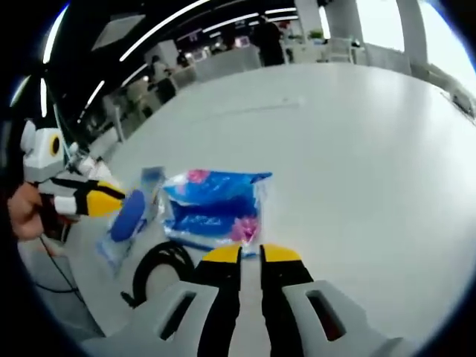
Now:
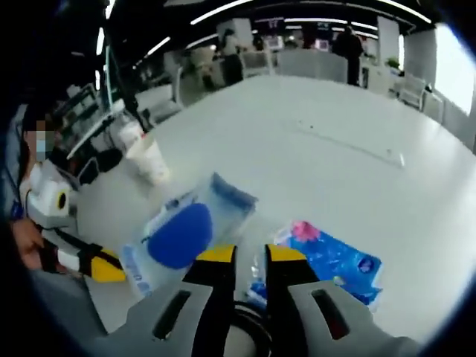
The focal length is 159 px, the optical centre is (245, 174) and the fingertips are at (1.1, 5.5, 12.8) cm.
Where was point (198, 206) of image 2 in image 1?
[136, 192]
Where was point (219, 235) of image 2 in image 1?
[149, 203]
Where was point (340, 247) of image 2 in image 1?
[226, 176]
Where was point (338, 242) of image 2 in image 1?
[225, 174]
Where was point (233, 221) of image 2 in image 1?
[156, 191]
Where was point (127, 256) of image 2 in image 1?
[99, 248]
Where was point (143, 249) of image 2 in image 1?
[108, 238]
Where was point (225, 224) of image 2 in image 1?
[152, 196]
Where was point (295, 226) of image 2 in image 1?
[191, 174]
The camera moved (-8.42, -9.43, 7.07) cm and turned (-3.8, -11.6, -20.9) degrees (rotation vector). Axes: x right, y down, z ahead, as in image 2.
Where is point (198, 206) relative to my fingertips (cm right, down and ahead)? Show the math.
Match in image 1: (136, 192)
Lens distortion: too large to triangulate
Depth ~ 21.3 cm
Right of the camera ~ -6.6 cm
Down from the camera ~ 4.5 cm
From the fingertips = (right, down, depth) - fingertips = (-6.6, 4.5, 21.3) - (1.1, 5.5, 12.8) = (-7.7, -1.0, 8.5) cm
Between the fingers? no
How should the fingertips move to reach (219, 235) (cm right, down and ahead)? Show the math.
Match in image 1: (149, 203)
Lens distortion: too large to triangulate
Depth ~ 17.9 cm
Right of the camera ~ -3.1 cm
Down from the camera ~ 7.3 cm
From the fingertips = (right, down, depth) - fingertips = (-3.1, 7.3, 17.9) - (1.1, 5.5, 12.8) = (-4.2, 1.8, 5.1) cm
Between the fingers? no
